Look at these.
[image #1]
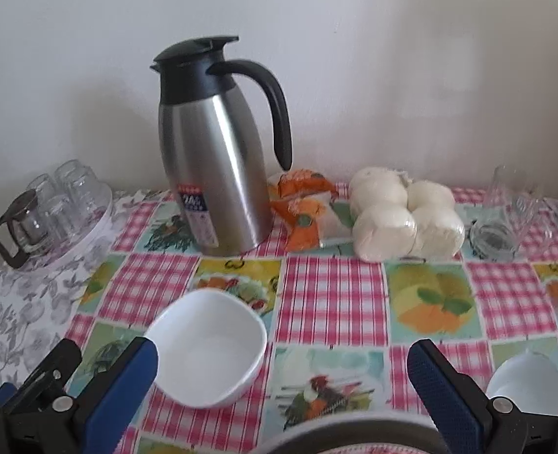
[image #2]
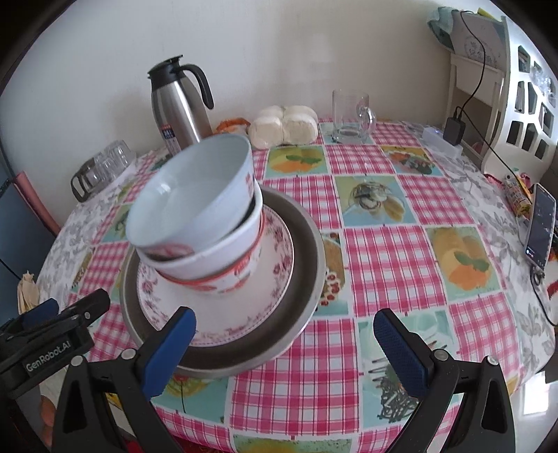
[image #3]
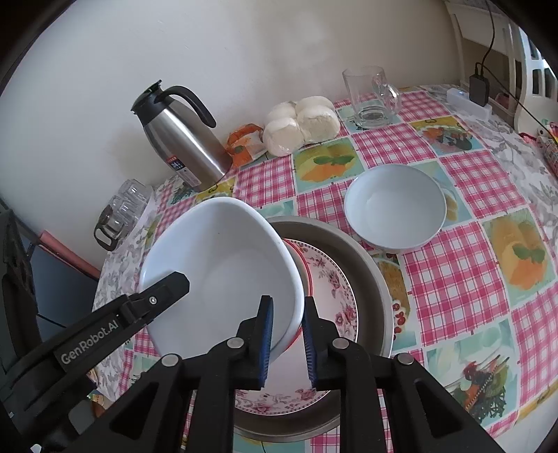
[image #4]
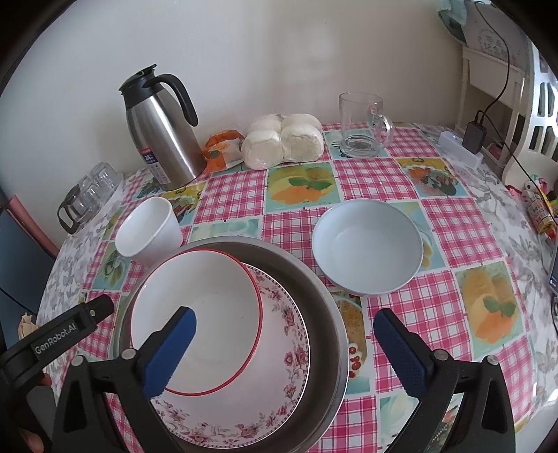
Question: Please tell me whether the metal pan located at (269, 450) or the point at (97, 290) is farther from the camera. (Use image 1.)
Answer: the point at (97, 290)

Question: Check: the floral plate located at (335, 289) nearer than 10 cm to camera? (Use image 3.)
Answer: no

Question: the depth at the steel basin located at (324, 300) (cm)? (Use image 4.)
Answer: 17.2 cm

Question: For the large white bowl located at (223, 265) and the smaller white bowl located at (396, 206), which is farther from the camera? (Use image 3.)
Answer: the smaller white bowl

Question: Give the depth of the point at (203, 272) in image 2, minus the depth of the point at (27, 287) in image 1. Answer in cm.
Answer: -25.5 cm

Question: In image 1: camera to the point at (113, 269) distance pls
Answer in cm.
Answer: 41.4 cm

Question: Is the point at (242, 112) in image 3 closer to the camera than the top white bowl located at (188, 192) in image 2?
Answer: no

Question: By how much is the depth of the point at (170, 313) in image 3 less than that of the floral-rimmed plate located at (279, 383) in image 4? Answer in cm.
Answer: 2.2 cm

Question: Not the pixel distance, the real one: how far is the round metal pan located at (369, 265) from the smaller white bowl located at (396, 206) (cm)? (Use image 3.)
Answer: 9.9 cm

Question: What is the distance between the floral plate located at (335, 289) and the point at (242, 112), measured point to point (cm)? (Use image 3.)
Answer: 54.0 cm

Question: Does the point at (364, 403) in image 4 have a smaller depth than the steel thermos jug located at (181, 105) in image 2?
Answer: yes

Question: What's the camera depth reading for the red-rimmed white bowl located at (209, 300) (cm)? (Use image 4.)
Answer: 20.5 cm

